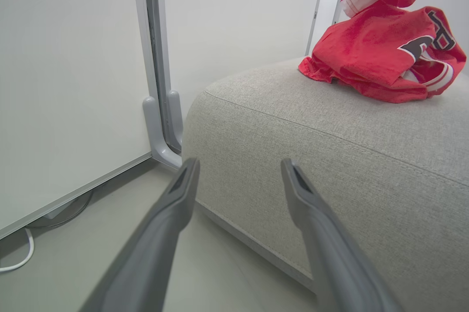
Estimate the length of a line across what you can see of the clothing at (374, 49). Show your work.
Physical size ≈ 20.8 cm
Edges: (319, 41), (464, 62)
Size in pixels = √((464 − 319)² + (62 − 41)²) = 147 px
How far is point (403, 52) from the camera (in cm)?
26.0
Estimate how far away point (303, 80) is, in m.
0.35
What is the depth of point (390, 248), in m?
0.23
